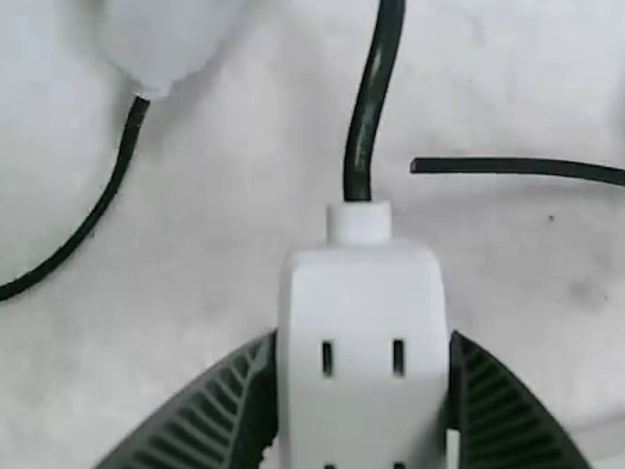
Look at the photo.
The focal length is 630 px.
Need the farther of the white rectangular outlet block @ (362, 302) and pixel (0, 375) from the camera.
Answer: pixel (0, 375)
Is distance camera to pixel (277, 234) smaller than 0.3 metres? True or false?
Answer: true
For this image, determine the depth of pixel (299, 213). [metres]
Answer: 0.187 metres
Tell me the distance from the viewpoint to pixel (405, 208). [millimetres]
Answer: 184 millimetres
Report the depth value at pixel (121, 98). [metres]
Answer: 0.182 metres
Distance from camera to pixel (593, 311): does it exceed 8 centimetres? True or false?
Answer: true
